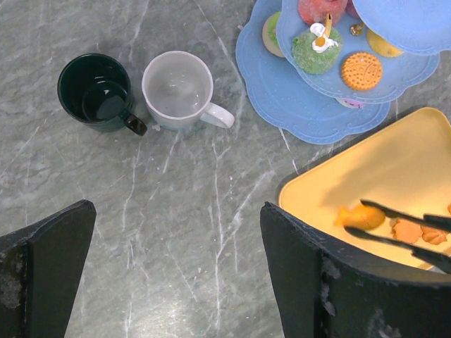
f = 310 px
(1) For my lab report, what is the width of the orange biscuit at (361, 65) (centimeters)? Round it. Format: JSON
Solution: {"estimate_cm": 5}
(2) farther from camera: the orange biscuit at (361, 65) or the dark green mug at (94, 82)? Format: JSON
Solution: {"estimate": "dark green mug"}
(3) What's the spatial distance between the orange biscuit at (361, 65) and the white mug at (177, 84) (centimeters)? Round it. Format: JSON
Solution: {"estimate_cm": 24}
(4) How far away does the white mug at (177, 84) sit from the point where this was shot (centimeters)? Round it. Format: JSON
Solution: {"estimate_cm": 44}
